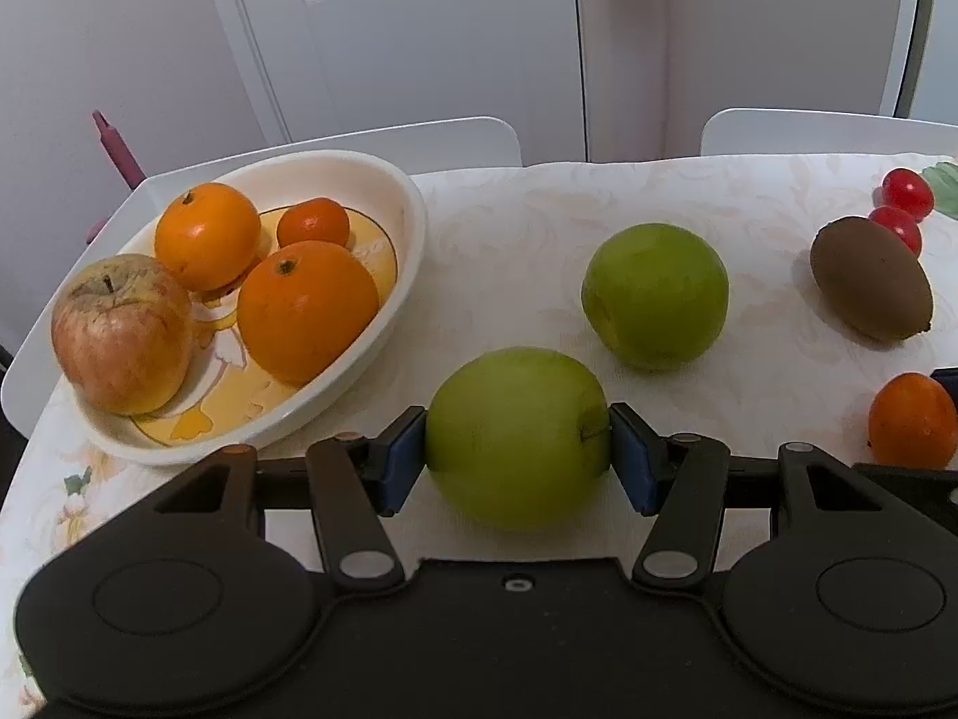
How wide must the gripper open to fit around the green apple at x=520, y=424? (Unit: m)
About 0.048 meters across.
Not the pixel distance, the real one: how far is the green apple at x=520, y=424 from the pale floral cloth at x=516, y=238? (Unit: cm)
It's about 14.4 centimeters.
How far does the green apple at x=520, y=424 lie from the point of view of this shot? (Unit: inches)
It's 4.8 inches away.
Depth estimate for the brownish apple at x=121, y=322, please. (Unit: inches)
Roughly 6.1 inches from the viewpoint.
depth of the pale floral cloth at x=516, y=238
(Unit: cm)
It's roughly 25.3 centimeters from the lens.
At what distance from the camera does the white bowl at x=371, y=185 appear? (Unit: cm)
Looks like 25.8 centimeters.
